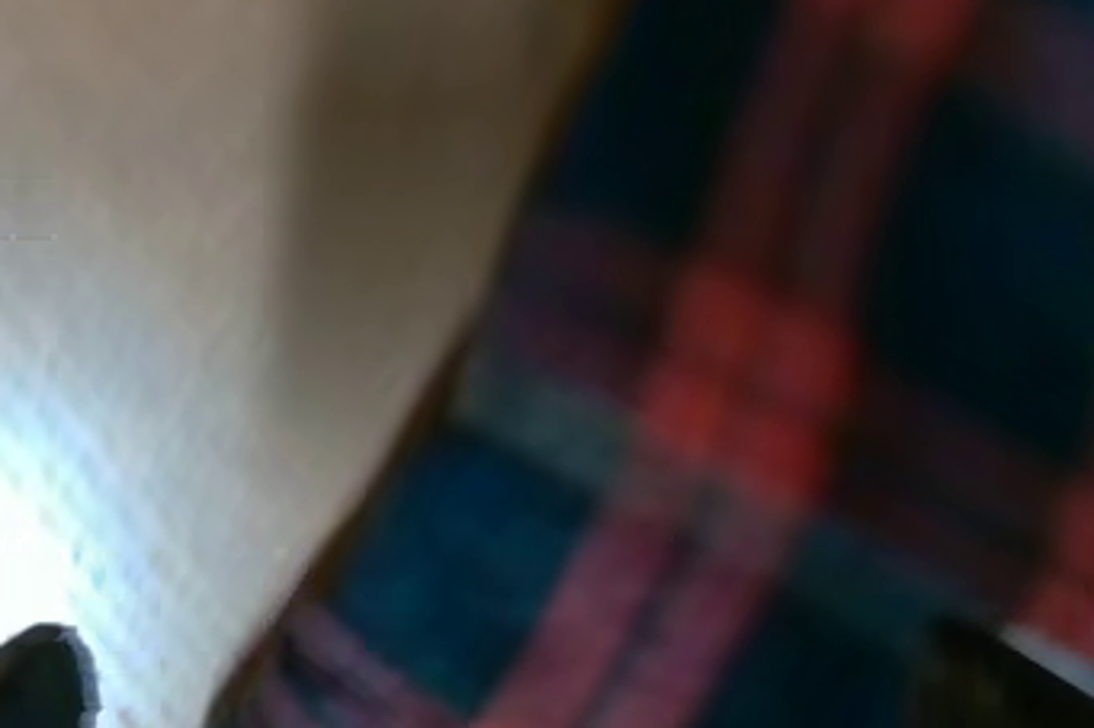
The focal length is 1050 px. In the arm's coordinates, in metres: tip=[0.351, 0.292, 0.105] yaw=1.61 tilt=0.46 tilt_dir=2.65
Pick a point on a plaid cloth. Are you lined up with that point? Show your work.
Plaid cloth: at (928, 274)
Spot straight below the gripper: (328, 439)
Error right in the image ≈ 0.100 m
Error up in the image ≈ 0.035 m
Image right, in the arm's axes = (cos(yaw), sin(yaw)) = (cos(1.61), sin(1.61)) = (-0.039, 0.999)
Image up, in the arm's axes = (-sin(yaw), cos(yaw)) = (-0.999, -0.039)
Move = error right × image right + error up × image up = 0.100 × (-0.039, 0.999) + 0.035 × (-0.999, -0.039) = (-0.039, 0.099) m
Target = tip + move = (0.351, 0.292) + (-0.039, 0.099) = (0.312, 0.391) m
Length of the move = √((-0.039)² + 0.099²) = 0.106 m
Lined up (within 0.02 m)? 0.106 ≥ 0.02, so no
